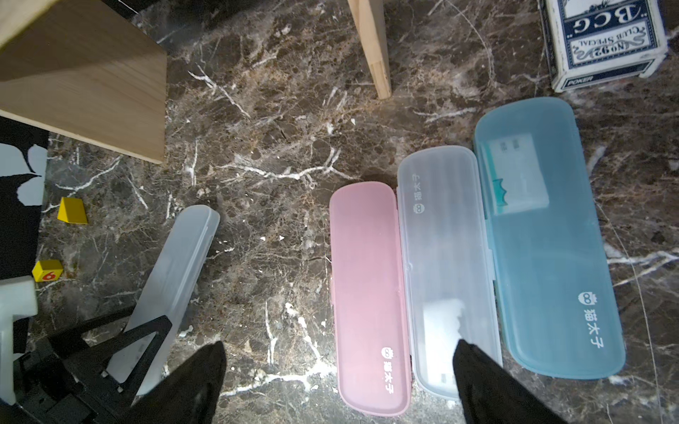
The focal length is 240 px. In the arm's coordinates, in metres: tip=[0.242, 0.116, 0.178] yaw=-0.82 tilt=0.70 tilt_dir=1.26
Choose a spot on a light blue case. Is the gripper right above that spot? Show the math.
Light blue case: pixel (562, 331)
Going straight down, the gripper lands at: (397, 294)
Offset right in the picture ≈ 0.127 m
Offset up in the picture ≈ -0.019 m
Picture right, in the arm's axes = (cos(yaw), sin(yaw)) = (cos(-0.82), sin(-0.82)) = (0.682, -0.731)
Picture up, in the arm's axes = (-sin(yaw), cos(yaw)) = (0.731, 0.682)
Move = offset right × picture right + offset up × picture up = 0.127 × (0.682, -0.731) + (-0.019) × (0.731, 0.682) = (0.073, -0.106) m
Target = tip + move = (0.242, 0.116) + (0.073, -0.106) = (0.315, 0.010) m
Distance to move = √(0.073² + (-0.106)²) = 0.129 m
Lined up (within 0.02 m)? 0.129 ≥ 0.02, so no
